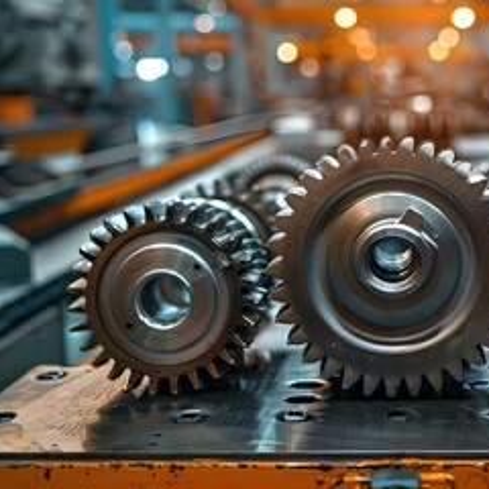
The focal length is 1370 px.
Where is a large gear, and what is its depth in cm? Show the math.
Location: (394, 265)
Edges: (382, 141), (410, 394)
Span in pixels = √((410 − 382)² + (394 − 141)²) = 255 px
True span ≈ 20.0 cm
Distance = focal length × true span / span in pixels = 1370 × 20.0 / 255 = 107.5 cm
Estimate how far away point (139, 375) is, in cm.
111.7
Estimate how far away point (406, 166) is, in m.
1.08
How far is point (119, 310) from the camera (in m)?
1.10
